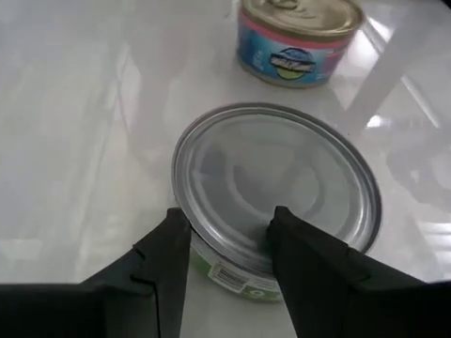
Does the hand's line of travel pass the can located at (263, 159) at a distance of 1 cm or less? no
